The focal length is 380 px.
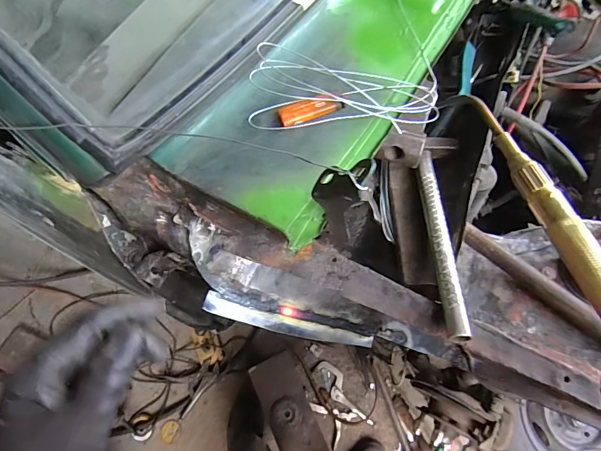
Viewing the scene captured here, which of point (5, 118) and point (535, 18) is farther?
point (535, 18)

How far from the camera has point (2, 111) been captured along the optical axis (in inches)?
14.85

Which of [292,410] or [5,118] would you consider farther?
[292,410]

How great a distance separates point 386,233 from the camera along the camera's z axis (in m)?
0.463

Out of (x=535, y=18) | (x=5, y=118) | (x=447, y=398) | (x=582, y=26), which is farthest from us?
(x=447, y=398)

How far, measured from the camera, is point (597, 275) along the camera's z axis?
296 mm

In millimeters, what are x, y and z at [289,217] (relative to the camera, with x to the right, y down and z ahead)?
(-11, -8, 387)

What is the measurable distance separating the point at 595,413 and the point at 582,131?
0.541m

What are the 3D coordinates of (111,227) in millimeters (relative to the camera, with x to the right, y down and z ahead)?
(-225, 2, 448)

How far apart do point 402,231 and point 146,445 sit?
1274mm

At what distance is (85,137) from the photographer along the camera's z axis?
384 millimetres

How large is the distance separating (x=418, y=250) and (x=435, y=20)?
280 mm

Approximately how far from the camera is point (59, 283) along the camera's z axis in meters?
1.473

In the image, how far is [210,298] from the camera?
50.1 cm

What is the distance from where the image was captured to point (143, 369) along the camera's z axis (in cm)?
132.9

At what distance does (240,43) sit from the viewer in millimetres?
414

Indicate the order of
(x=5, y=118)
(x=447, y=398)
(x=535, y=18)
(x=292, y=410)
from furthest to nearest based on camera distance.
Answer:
(x=292, y=410) > (x=447, y=398) > (x=535, y=18) > (x=5, y=118)

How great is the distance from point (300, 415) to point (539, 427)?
2.582 feet

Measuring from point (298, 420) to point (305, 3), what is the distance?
3.307 ft

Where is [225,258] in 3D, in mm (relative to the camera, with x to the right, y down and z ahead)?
(-100, 45, 504)

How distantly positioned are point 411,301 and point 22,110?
0.432 meters

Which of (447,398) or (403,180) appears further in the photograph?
(447,398)

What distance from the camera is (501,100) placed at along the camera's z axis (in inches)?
21.48
